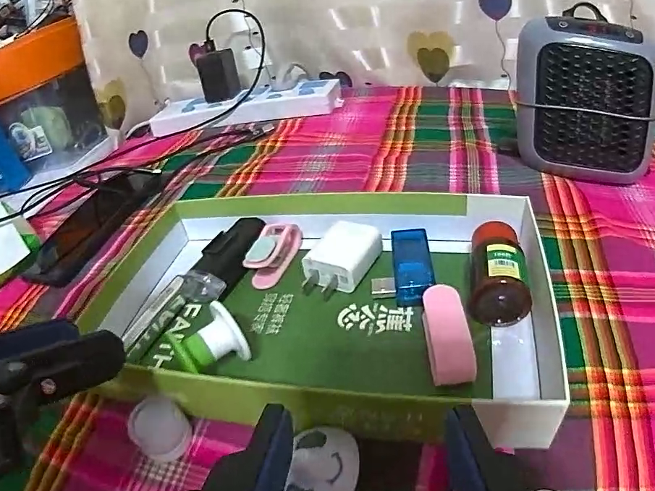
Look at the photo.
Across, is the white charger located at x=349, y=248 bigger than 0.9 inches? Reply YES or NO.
YES

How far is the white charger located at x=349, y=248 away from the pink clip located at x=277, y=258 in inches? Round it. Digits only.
2

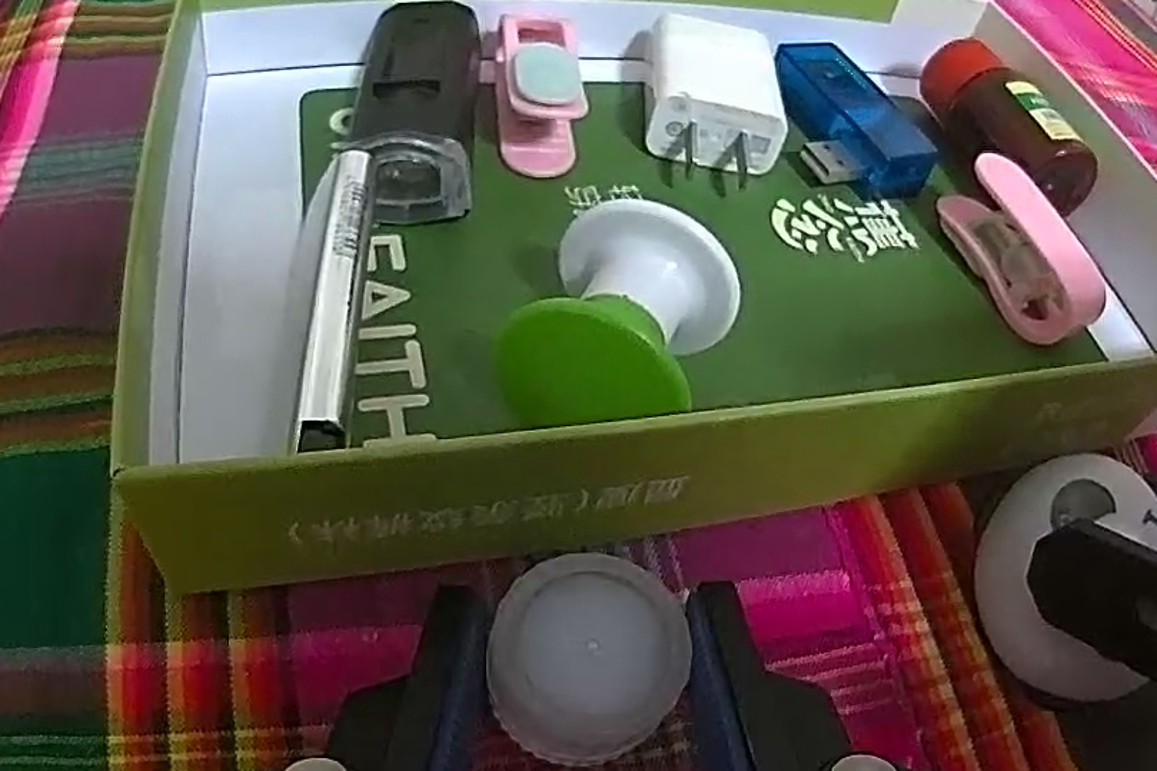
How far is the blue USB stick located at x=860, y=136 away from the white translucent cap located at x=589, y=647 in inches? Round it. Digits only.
6

